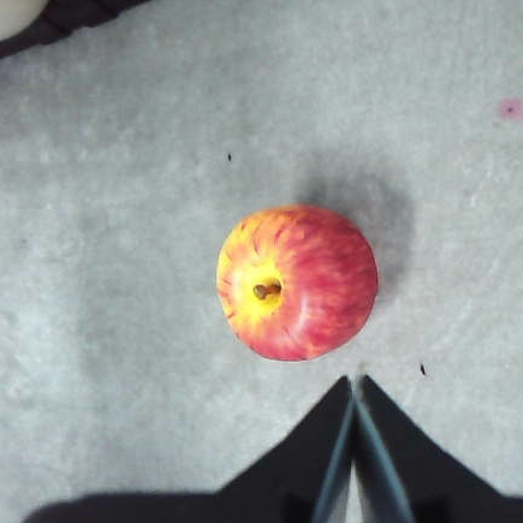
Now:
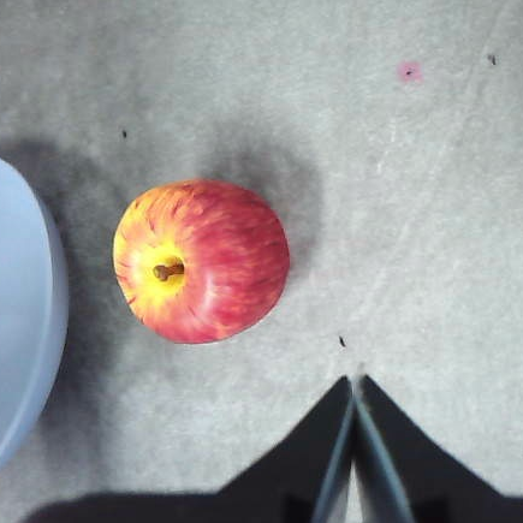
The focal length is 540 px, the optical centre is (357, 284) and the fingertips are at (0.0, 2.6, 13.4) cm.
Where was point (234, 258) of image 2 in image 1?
[329, 283]
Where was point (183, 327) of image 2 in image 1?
[276, 345]
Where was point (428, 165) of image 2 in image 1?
out of view
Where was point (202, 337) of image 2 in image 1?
[293, 355]
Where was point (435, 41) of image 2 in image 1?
out of view
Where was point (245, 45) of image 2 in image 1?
[350, 78]
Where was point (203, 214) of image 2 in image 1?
[304, 240]
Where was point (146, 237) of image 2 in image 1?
[249, 257]
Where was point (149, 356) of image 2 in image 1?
[236, 366]
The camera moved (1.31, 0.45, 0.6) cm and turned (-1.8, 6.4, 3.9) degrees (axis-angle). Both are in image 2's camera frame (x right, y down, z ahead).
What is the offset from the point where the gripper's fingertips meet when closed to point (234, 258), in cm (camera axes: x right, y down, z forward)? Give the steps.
Match in image 1: (329, 283)
Lens distortion: small
With the camera's turn undone = (329, 283) rotated by (1.8, -6.4, -3.9) degrees = (267, 270)
Shift in x = 267 - 234 = 33 px
Pixels from centre = 267 - 357 = -90 px
Depth = (focal length × move right - pixels from centre × move ahead) / shift = (540 × 1.31 - (-90) × 0.6) / 33 = (707.4 - (-54)) / 33 = 761.4 / 33 = 23.1 cm
Right of the camera = (x - centre x) × depth / focal length = (234 - 357) × 23.1 / 540 = -5.3 cm
Down from the camera = (y - centre y) × depth / focal length = (258 - 284) × 23.1 / 540 = -1.1 cm
Offset = (right, down, depth) - fingertips = (-5.3, -1.1, 23.1) - (0.0, 2.6, 13.4) = (-5.3, -3.7, 9.7) cm
Is that point where the fingertips would close? no
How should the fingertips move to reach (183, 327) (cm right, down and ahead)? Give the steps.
Match in image 1: (276, 345)
Lens distortion: small
With the camera's turn undone = (276, 345) rotated by (1.8, -6.4, -3.9) degrees = (217, 337)
Shift in x = 217 - 183 = 34 px
Pixels from centre = 217 - 357 = -140 px
Depth = (focal length × move right - pixels from centre × move ahead) / shift = (540 × 1.31 - (-140) × 0.6) / 34 = (707.4 - (-84)) / 34 = 791.4 / 34 = 23.3 cm
Right of the camera = (x - centre x) × depth / focal length = (183 - 357) × 23.3 / 540 = -7.5 cm
Down from the camera = (y - centre y) × depth / focal length = (327 - 284) × 23.3 / 540 = 1.9 cm
Offset = (right, down, depth) - fingertips = (-7.5, 1.9, 23.3) - (0.0, 2.6, 13.4) = (-7.5, -0.7, 9.9) cm
Is that point where the fingertips would close? no
